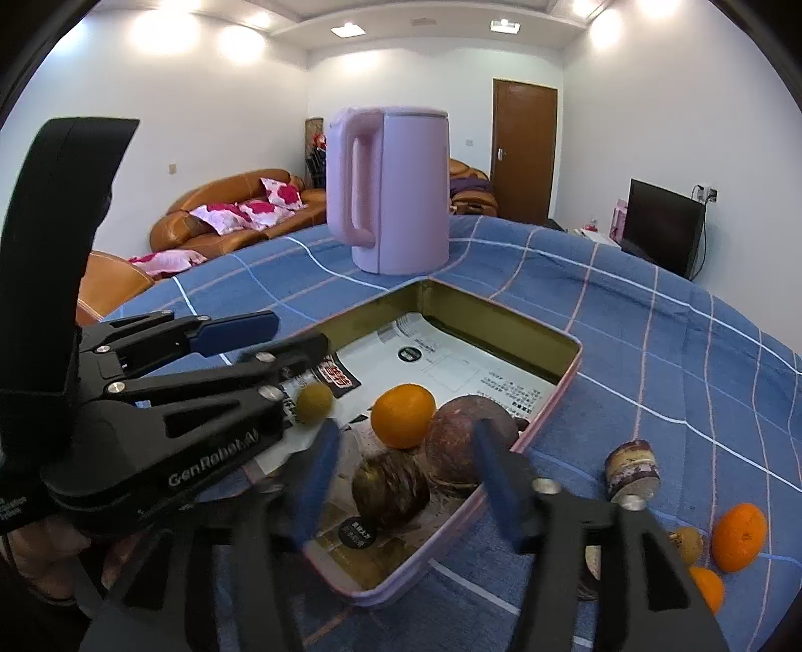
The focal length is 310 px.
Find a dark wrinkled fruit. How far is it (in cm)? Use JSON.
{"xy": [446, 444], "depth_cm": 13.4}
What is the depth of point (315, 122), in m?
3.414
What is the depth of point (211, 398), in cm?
7.7
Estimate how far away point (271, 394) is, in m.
0.090
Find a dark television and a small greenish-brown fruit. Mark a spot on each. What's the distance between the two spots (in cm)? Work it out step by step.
Dark television: at (655, 240), depth ≈ 122.7 cm
Small greenish-brown fruit: at (316, 399), depth ≈ 16.1 cm
Offset across the image ≈ 158.9 cm
Depth offset = 122.7 - 16.1 = 106.6 cm
Distance = √(offset across the image² + depth offset²) = √(158.9² + 106.6²) = 191.3 cm
